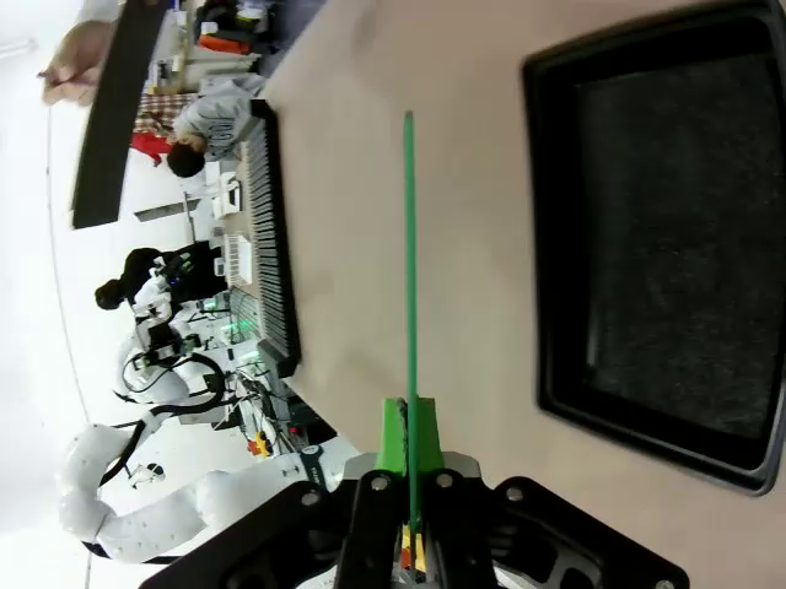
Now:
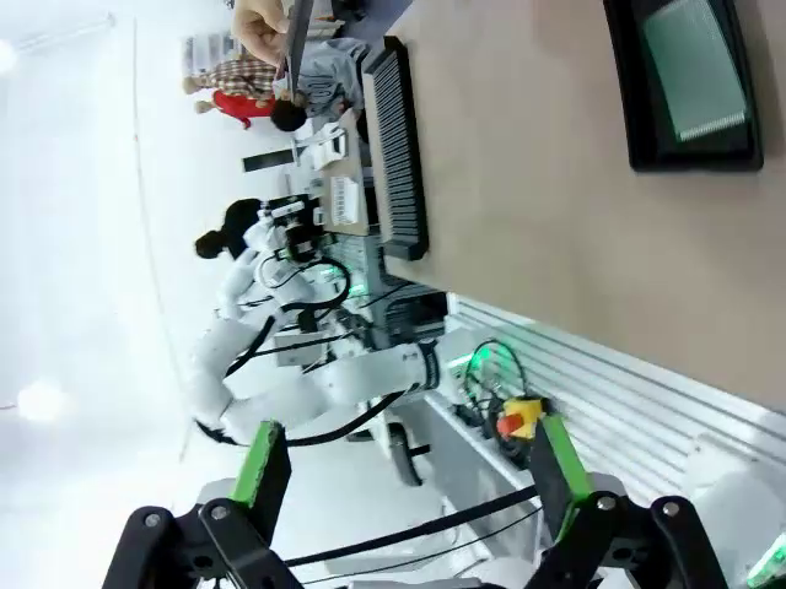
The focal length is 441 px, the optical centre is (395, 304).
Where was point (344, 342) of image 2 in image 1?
[246, 404]
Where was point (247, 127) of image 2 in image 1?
[157, 163]
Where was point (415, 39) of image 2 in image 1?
[285, 106]
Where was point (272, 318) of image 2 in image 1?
[142, 422]
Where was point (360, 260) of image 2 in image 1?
[256, 324]
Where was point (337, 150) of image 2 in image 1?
[232, 202]
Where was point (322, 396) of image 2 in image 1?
[194, 518]
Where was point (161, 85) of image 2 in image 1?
[74, 115]
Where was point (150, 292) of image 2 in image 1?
[57, 336]
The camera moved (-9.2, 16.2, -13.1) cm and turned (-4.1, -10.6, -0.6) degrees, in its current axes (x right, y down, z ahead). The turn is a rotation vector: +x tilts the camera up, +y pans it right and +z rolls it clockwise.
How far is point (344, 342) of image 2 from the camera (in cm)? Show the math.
Same point in image 1: (246, 404)
Lens distortion: too large to triangulate
Depth by eye ≈ 276.6 cm
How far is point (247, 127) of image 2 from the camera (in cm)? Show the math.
Same point in image 1: (157, 163)
Lens distortion: too large to triangulate
Depth by eye ≈ 480.4 cm
